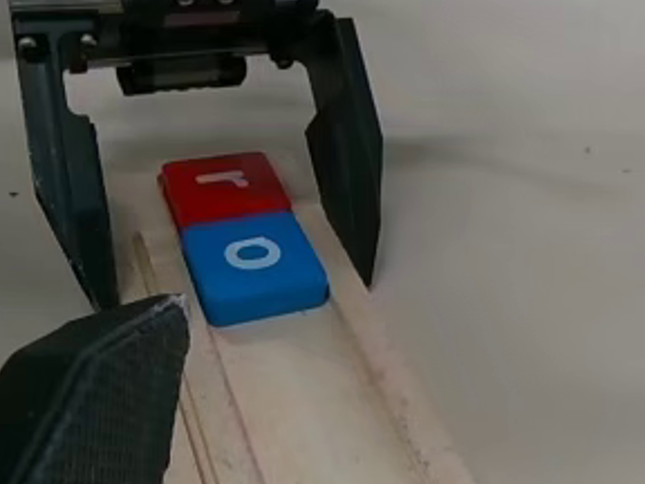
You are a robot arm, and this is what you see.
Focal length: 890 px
Query: Would a 2cm slot accommodate the blue block seen at [254, 265] widthwise? Answer yes or no.
Result: No
